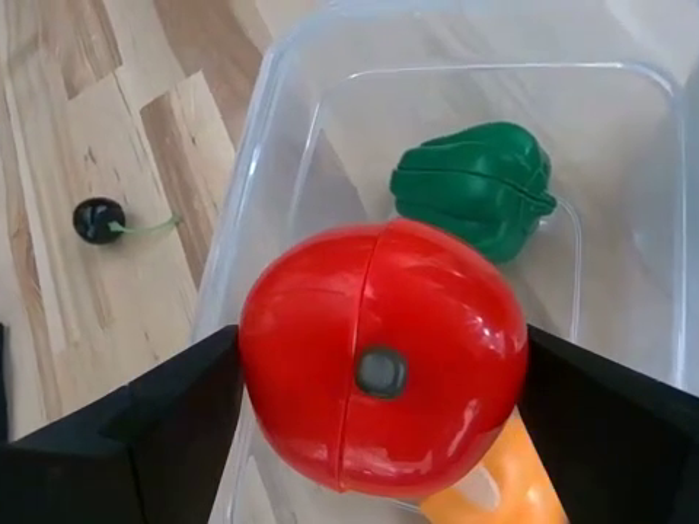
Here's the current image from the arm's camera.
If a depth image from this camera shows near things brighter, would the tupperware appear brighter than the green toy pepper seen at [474, 185]?
No

Which piece, right or left, would the tupperware land in if the picture were sliced top to bottom at a point between the tupperware and the green toy pepper seen at [474, 185]?
Left

Someone told to hand over the left one of the green toy pepper seen at [474, 185] and the tupperware, as seen in this photo, gives the green toy pepper seen at [474, 185]. Was that wrong?
Yes

At a constant speed, which of the green toy pepper seen at [474, 185] or the tupperware would the camera reach sooner if heading straight for it?
The green toy pepper

